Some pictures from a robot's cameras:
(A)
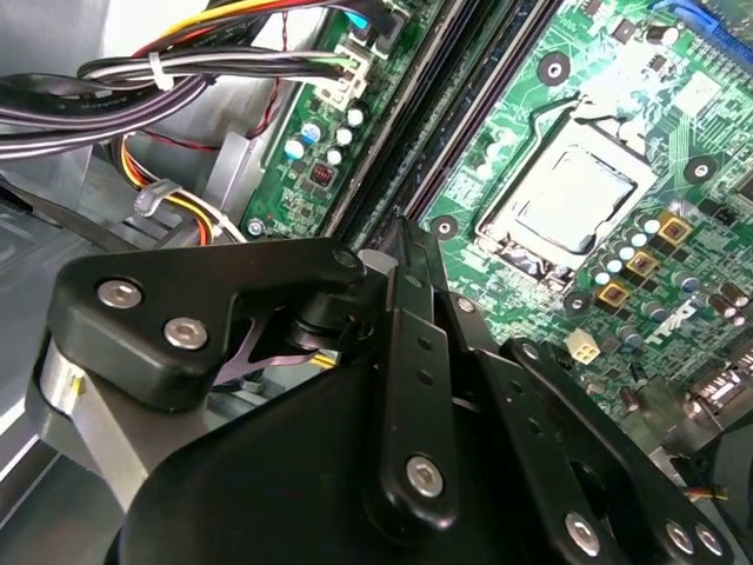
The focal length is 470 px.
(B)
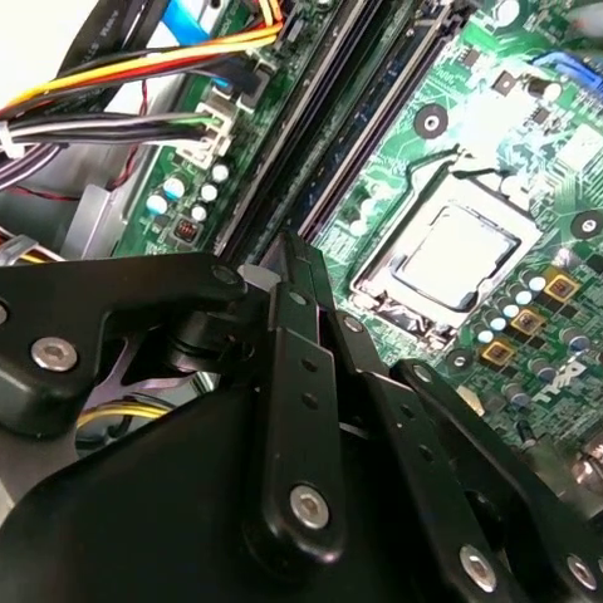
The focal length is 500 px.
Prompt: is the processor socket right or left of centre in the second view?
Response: right

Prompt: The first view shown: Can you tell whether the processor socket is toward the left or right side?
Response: right

